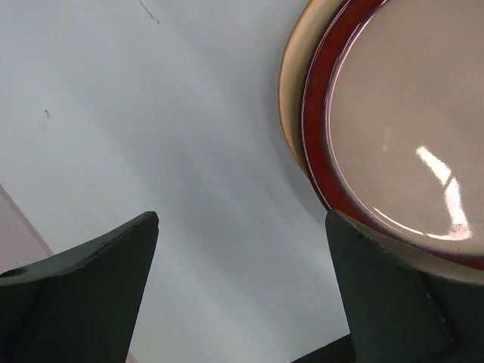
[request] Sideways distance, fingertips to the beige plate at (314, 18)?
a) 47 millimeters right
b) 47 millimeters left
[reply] a)
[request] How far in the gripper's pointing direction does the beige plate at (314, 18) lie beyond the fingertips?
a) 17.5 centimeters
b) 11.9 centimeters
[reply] b)
